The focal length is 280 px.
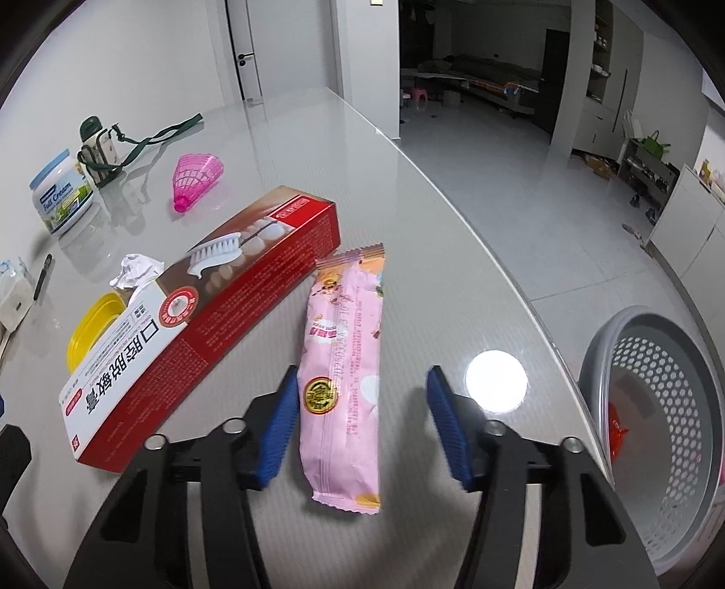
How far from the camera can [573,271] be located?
1.158 meters

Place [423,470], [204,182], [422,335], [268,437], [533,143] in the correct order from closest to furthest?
[268,437] < [423,470] < [422,335] < [204,182] < [533,143]

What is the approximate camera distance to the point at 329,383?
0.105 m

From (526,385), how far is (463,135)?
2.933 metres

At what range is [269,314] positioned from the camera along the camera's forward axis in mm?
157

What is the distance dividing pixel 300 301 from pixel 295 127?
0.369 metres

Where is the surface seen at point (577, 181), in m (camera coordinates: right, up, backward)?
(1.991, 1.192, -1.821)

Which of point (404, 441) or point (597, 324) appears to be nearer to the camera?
point (404, 441)

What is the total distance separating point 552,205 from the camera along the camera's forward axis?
153.0cm

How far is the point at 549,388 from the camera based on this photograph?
0.396 feet

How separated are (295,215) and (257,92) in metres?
2.454

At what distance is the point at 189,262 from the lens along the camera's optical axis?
0.133 metres

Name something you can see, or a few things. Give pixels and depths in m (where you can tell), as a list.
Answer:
- long pink foil snack wrapper (344, 376): 0.107 m
- glossy grey table (408, 217): 0.206 m
- grey perforated plastic waste basket (670, 407)

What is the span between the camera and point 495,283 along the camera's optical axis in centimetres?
16.3

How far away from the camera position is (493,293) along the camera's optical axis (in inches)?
6.26

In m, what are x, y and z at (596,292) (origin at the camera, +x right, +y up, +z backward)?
(1.213, 0.093, -1.076)

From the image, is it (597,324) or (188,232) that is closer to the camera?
(188,232)

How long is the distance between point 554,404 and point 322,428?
11.8 cm
